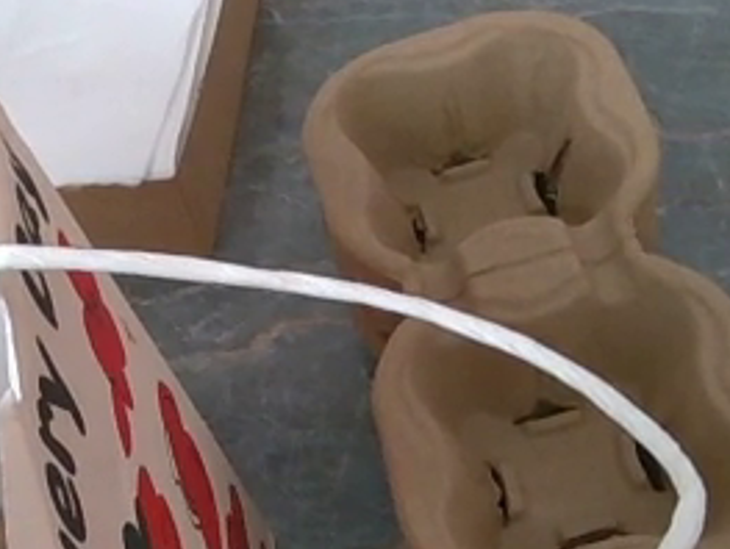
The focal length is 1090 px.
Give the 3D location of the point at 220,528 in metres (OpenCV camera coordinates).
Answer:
(-0.042, 0.074, 0.309)

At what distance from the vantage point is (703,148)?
0.489 m

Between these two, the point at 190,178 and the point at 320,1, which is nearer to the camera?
the point at 190,178

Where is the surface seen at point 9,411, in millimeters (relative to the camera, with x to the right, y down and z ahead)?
(-52, 20, 152)

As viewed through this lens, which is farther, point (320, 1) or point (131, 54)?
point (320, 1)

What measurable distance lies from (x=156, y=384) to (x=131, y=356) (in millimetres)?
26

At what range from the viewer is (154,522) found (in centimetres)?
21.4

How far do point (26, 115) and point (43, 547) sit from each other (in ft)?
1.202

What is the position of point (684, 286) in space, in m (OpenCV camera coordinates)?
(0.089, 0.005, 0.329)

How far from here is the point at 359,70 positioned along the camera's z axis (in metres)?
0.398

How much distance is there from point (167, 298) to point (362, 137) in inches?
5.22

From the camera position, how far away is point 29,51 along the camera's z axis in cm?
50.0

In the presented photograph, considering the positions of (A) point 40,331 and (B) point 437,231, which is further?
(B) point 437,231

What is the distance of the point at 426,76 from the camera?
399 mm

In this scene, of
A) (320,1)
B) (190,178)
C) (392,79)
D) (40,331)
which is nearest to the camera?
(40,331)

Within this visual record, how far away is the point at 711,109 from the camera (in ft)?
1.639

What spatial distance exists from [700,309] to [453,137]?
0.406 feet

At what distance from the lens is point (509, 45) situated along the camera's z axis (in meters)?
0.399

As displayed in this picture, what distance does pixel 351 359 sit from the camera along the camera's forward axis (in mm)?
453

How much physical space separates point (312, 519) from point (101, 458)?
0.236 metres

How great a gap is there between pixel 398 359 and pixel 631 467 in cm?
7.8

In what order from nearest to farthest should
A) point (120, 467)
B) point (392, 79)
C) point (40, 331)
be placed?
point (40, 331) < point (120, 467) < point (392, 79)

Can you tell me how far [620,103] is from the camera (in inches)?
14.59
